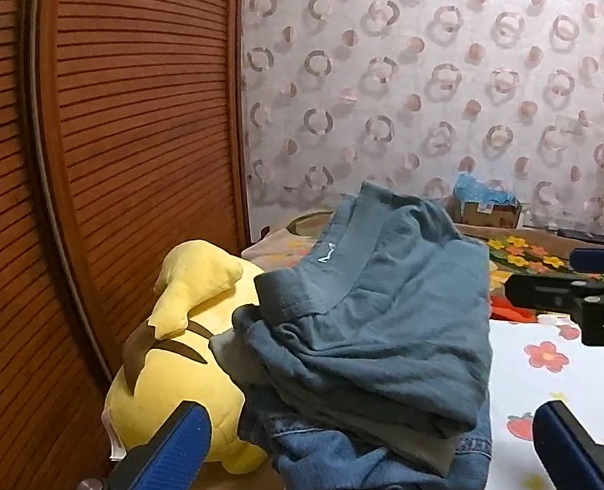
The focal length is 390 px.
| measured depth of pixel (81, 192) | 55 centimeters |
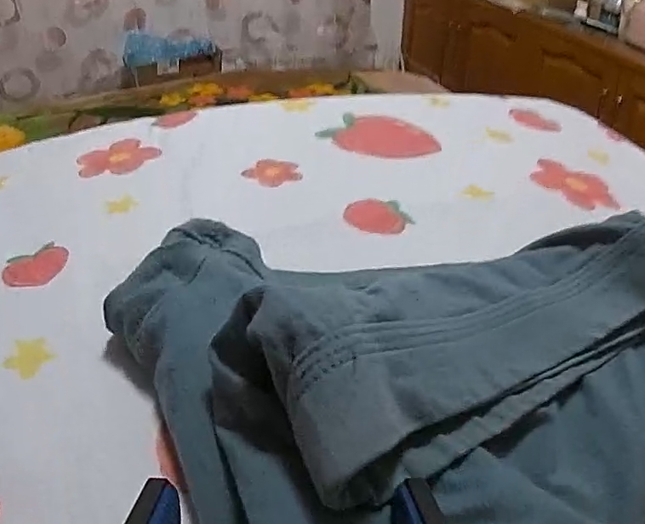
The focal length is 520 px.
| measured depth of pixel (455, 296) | 16 centimeters |
